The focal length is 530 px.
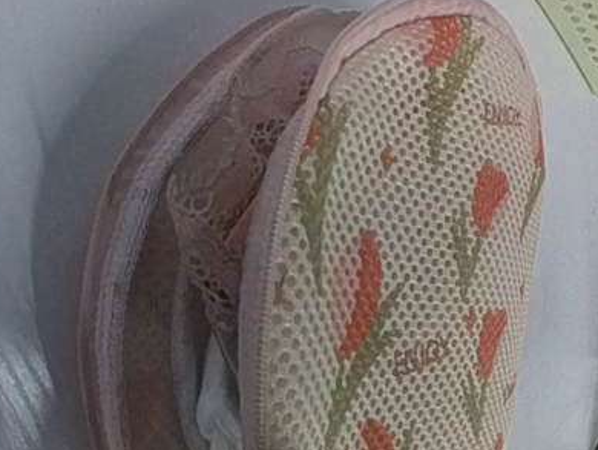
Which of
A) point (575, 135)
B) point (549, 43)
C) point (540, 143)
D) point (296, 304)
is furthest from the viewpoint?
point (575, 135)

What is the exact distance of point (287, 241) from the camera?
0.315 ft

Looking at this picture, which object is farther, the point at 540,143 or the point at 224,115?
the point at 540,143

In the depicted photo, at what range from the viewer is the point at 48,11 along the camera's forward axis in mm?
120

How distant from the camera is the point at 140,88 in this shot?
5.48 inches

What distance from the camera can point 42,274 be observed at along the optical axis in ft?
0.39

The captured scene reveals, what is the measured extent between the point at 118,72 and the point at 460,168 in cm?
9.8

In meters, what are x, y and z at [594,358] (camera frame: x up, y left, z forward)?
(-0.129, -0.304, 0.467)

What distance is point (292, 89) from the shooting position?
106mm

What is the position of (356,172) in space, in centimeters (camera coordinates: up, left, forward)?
(1.2, -1.3, 11.7)

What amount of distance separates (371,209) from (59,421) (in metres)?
0.10

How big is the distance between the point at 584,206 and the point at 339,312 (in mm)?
398

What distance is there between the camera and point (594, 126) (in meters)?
0.46

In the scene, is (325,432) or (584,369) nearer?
(325,432)

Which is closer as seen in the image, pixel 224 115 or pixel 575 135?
pixel 224 115

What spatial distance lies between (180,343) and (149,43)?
0.09 meters

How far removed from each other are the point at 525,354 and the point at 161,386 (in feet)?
0.94

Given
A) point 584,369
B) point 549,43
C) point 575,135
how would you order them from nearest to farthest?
point 549,43 < point 575,135 < point 584,369

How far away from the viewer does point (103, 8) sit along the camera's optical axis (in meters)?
0.13

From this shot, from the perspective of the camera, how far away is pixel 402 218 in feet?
0.43

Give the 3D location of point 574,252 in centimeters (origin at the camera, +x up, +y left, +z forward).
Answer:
(-2.0, -22.9, 39.6)

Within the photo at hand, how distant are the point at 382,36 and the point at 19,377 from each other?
12.3cm

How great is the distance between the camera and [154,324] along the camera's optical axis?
109 mm
